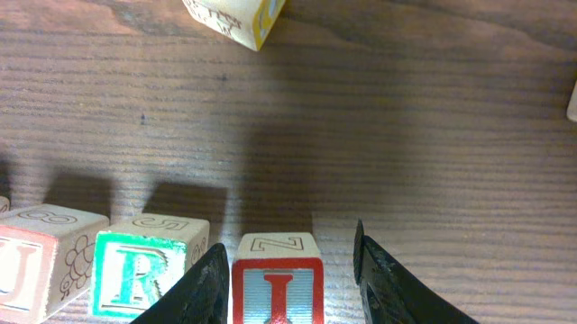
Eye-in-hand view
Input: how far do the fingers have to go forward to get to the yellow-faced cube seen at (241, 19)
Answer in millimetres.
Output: About 35 mm.
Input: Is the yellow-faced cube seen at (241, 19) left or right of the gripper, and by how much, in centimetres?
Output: Left by 1.5 cm.
